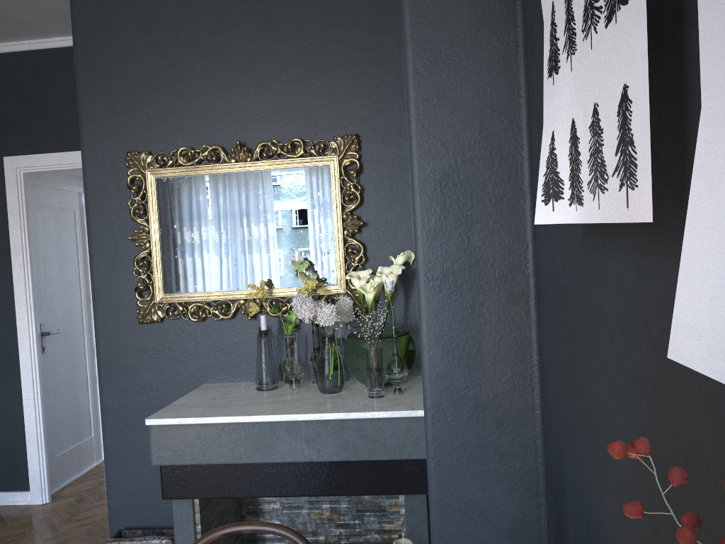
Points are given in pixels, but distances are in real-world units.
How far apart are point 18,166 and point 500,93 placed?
11.7 feet

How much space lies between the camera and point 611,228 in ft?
3.05

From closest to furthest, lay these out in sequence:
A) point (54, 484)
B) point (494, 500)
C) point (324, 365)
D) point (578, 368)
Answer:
point (578, 368) → point (494, 500) → point (324, 365) → point (54, 484)

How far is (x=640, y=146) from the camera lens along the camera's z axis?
0.52 m

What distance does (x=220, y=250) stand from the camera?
2.78m

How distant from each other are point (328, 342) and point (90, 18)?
1.82 m

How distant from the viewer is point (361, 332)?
8.13ft

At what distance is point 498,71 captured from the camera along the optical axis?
1.58 m

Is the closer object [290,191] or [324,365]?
[324,365]

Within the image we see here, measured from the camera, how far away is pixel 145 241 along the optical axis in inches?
110

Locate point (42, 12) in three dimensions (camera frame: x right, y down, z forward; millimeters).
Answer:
(-1831, -1540, 3587)

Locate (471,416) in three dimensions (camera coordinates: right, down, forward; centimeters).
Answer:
(28, 35, 163)

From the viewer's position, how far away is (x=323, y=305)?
7.96 feet

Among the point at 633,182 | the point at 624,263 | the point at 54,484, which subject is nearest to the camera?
the point at 633,182

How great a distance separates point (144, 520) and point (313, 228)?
156 cm

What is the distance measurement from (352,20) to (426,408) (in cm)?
181

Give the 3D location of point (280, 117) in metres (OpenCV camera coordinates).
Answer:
(-0.36, -0.72, 2.75)

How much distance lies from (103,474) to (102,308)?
92.4 inches

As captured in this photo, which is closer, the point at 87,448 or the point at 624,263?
the point at 624,263

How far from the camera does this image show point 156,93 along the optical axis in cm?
280

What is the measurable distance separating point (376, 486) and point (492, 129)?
128 centimetres

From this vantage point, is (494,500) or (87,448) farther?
(87,448)

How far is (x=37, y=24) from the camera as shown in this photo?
3756 mm
